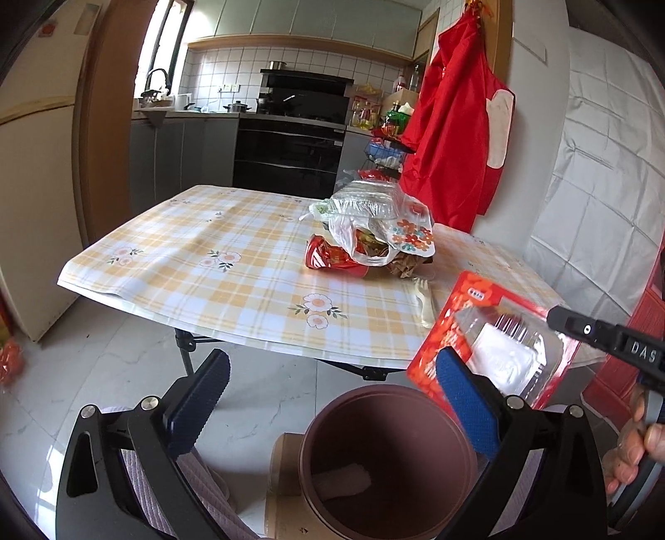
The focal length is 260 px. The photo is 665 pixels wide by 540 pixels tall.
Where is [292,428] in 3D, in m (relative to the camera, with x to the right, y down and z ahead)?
(-0.110, 0.437, 0.638)

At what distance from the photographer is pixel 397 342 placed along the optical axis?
30.9cm

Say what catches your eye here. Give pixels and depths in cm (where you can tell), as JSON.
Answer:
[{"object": "card pack", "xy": [490, 337], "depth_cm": 18.1}, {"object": "shiny red wrapper", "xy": [332, 260], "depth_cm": 37.2}, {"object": "red apron", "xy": [453, 137], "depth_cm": 64.3}, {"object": "table cloth", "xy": [232, 265], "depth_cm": 38.3}, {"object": "bin", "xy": [387, 461]}]

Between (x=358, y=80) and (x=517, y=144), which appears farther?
(x=358, y=80)

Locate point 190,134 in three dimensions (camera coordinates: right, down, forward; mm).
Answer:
(-1097, -1104, 1554)

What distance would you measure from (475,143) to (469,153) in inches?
1.63

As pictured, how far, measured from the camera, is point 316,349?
0.28 metres

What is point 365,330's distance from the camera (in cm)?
31.9

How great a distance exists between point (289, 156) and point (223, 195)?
1495mm

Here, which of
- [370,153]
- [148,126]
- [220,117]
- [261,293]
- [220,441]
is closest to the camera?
[261,293]

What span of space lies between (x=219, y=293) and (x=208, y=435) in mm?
509

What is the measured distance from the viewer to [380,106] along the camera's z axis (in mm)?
2034

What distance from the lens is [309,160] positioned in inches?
78.01

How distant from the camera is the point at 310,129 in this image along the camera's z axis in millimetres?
1834

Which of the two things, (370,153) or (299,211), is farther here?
(370,153)

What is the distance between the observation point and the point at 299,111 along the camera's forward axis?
6.828 ft

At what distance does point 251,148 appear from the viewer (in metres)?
1.91

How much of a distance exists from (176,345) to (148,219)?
19.62 inches
